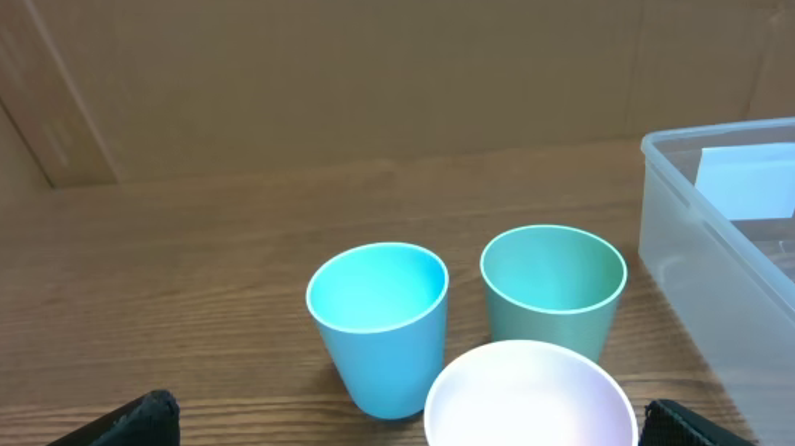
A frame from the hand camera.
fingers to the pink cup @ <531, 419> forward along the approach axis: 3.6 inches
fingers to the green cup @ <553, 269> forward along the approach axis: 7.3 inches
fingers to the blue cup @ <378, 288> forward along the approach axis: 7.0 inches
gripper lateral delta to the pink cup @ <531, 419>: 2.2 inches to the right
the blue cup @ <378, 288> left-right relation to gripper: left
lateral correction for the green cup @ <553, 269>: right
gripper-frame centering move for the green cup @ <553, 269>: 3.4 inches to the right, 2.7 inches down
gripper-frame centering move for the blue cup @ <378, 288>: 0.9 inches to the left, 3.0 inches down
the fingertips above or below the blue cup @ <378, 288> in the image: below
